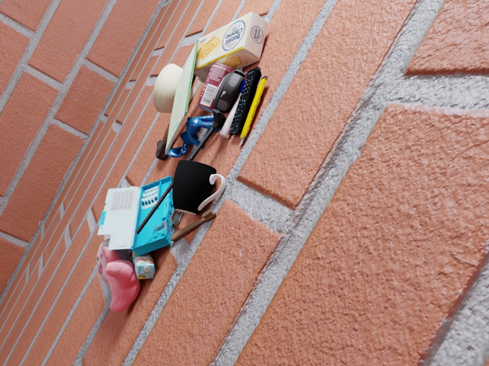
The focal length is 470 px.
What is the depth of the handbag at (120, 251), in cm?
132.1
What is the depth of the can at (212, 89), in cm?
114.7
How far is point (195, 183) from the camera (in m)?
0.930
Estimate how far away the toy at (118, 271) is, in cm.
114.8
